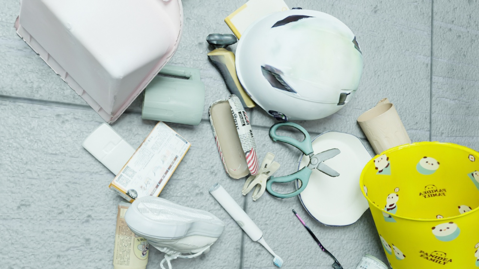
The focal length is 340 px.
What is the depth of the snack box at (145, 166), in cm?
60.6
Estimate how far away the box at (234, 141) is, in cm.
66.4
